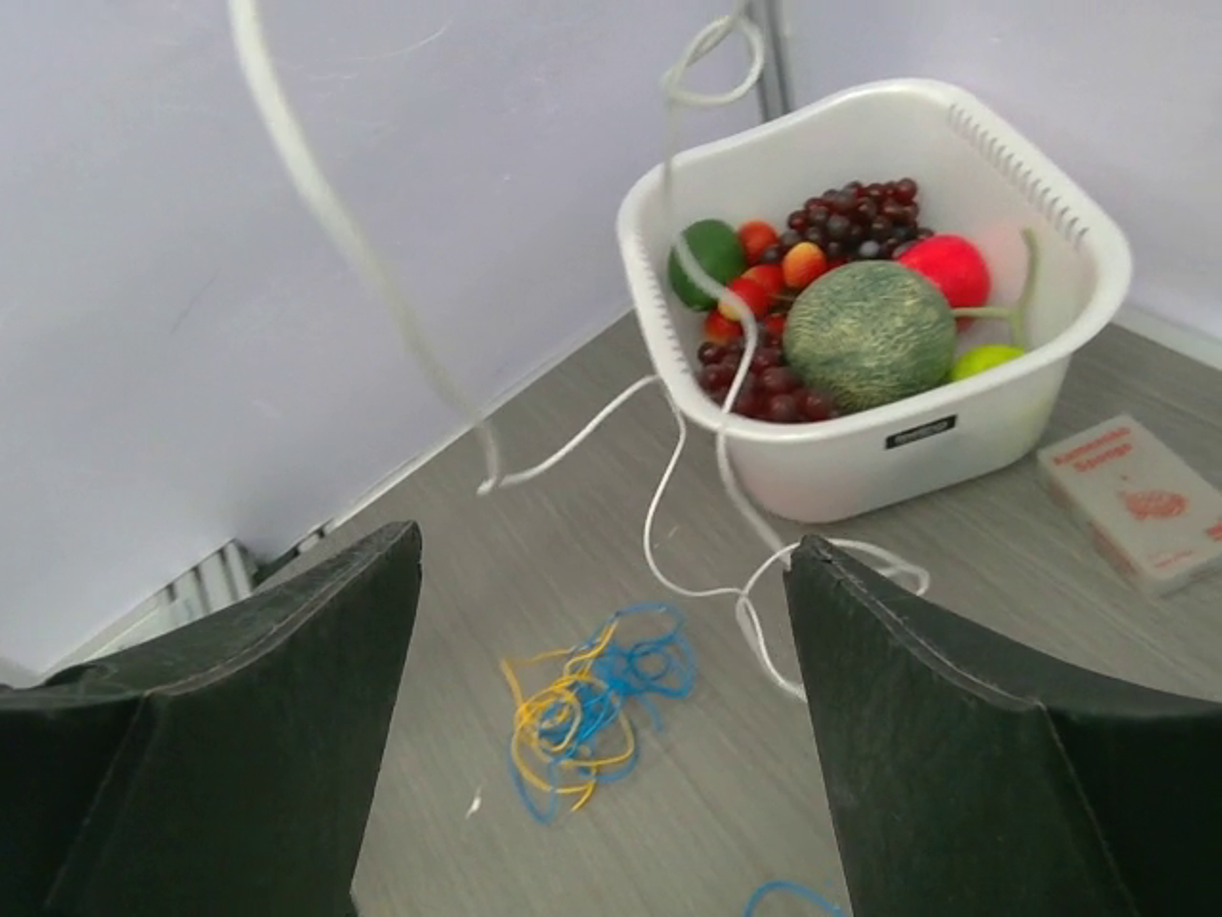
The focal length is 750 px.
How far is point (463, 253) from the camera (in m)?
0.712
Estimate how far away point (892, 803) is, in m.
0.095
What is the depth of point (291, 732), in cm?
9.3
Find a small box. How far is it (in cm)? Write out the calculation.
Position in the image: (1152, 514)
Opposite edges: (1095, 543), (1179, 459)
Size in pixels = sqrt((1179 - 1095)**2 + (543 - 459)**2) = 119 px
Real size ~ 7.6 cm
Depth = focal length * real size / size in pixels = 750 * 7.6 / 119 = 47.9 cm
